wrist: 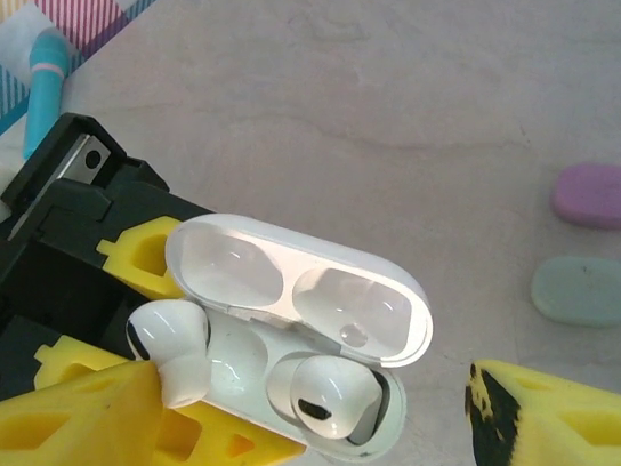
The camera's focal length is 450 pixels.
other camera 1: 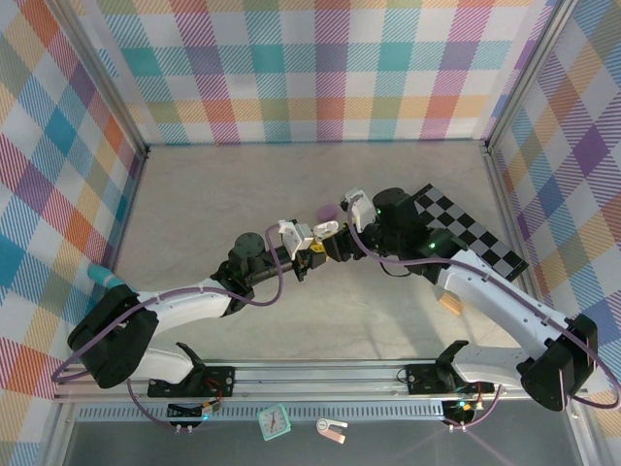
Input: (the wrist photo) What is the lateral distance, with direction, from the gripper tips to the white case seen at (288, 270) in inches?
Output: Close to 0.2 in to the left.
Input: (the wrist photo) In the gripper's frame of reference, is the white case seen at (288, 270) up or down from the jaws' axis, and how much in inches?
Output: Looks like 0.8 in up.
